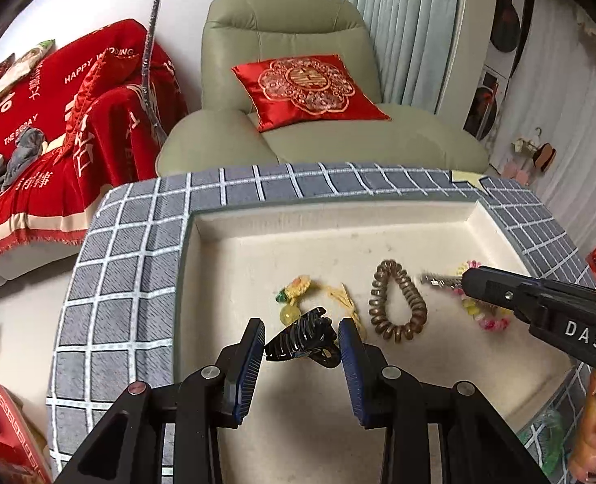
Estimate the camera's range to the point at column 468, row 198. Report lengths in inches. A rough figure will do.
Approximately 9 in.
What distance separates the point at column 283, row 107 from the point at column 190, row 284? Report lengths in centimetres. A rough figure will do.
About 64 cm apart.
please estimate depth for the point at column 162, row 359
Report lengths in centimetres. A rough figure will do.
Its depth is about 13 cm.
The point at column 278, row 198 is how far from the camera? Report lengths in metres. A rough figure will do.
0.25 m.
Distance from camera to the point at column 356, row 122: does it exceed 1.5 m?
No
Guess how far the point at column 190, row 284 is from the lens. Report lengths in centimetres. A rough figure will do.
Approximately 15 cm.
